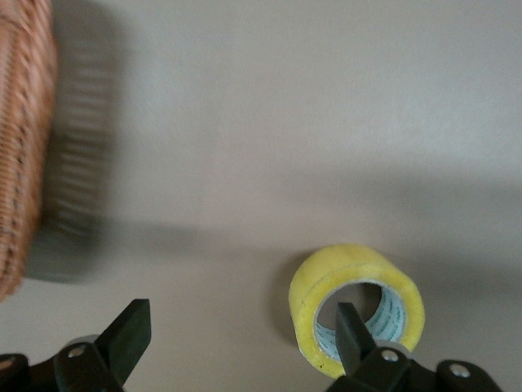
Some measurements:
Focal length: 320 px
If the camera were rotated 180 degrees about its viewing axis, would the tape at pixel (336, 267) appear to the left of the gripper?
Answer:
yes
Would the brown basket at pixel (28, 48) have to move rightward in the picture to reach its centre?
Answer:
yes
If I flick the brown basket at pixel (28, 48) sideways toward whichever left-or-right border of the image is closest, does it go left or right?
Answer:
left
